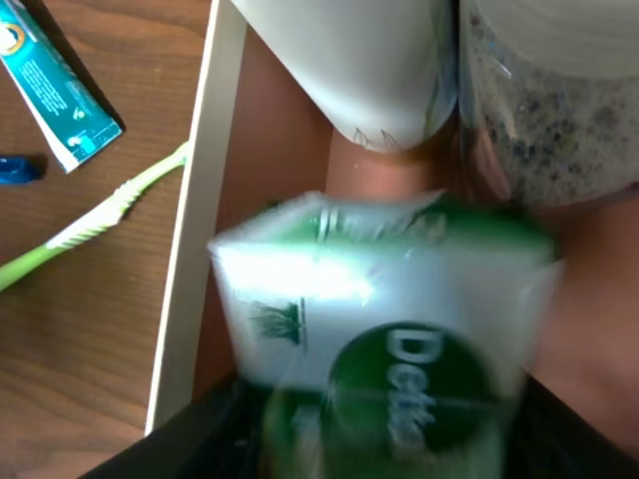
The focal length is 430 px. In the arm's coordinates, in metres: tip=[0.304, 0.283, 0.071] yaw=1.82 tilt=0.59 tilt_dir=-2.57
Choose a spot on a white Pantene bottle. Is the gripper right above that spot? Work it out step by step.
White Pantene bottle: at (364, 51)
Spot straight below the gripper: (378, 396)
Gap right in the picture ≈ 0.001 m
Gap up in the picture ≈ 0.068 m
Picture right, in the arm's axes = (cos(yaw), sin(yaw)) = (cos(1.82), sin(1.82)) = (-0.247, 0.969)
Picture up, in the arm's axes = (-sin(yaw), cos(yaw)) = (-0.969, -0.247)
Move = gap right × picture right + gap up × picture up = 0.001 × (-0.247, 0.969) + 0.068 × (-0.969, -0.247) = (-0.066, -0.016) m
Target = tip + move = (0.304, 0.283) + (-0.066, -0.016) = (0.238, 0.267) m
Distance to move = √((-0.066)² + (-0.016)²) = 0.068 m
Lined up (within 0.02 m)? 0.068 ≥ 0.02, so no
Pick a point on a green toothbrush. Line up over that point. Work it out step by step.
Green toothbrush: at (104, 217)
Spot straight below the gripper: (378, 396)
Gap right in the picture ≈ -0.144 m
Gap up in the picture ≈ 0.055 m
Picture right, in the arm's axes = (cos(yaw), sin(yaw)) = (cos(1.82), sin(1.82)) = (-0.247, 0.969)
Picture up, in the arm's axes = (-sin(yaw), cos(yaw)) = (-0.969, -0.247)
Move = gap right × picture right + gap up × picture up = -0.144 × (-0.247, 0.969) + 0.055 × (-0.969, -0.247) = (-0.018, -0.153) m
Target = tip + move = (0.304, 0.283) + (-0.018, -0.153) = (0.286, 0.130) m
Distance to move = √((-0.018)² + (-0.153)²) = 0.154 m
Lined up already (within 0.02 m)? 0.154 ≥ 0.02, so no
